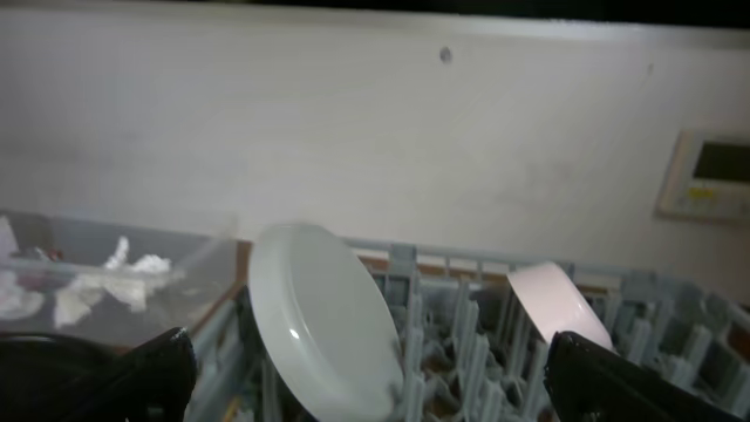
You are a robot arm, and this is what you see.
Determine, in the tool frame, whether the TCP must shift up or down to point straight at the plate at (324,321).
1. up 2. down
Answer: 2.
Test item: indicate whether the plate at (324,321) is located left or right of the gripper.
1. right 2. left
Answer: 2.
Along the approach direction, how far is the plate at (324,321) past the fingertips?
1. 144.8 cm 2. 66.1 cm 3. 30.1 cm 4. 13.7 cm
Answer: 4.
